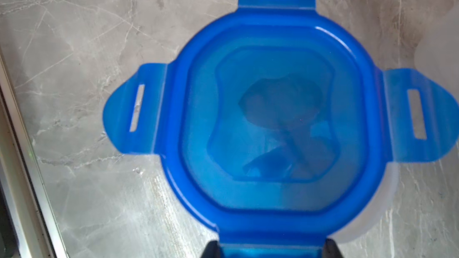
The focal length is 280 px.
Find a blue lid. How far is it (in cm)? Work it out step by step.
Position in the image: (273, 119)
Opposite edges: (195, 35), (362, 209)
Span in pixels = √((362 - 195)² + (209 - 35)²) = 241 px
True span ≈ 8.3 cm
Depth = focal length · true span / span in pixels = 280 · 8.3 / 241 = 9.6 cm
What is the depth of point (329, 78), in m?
0.10
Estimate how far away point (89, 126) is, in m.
0.27
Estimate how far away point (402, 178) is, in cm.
23.7
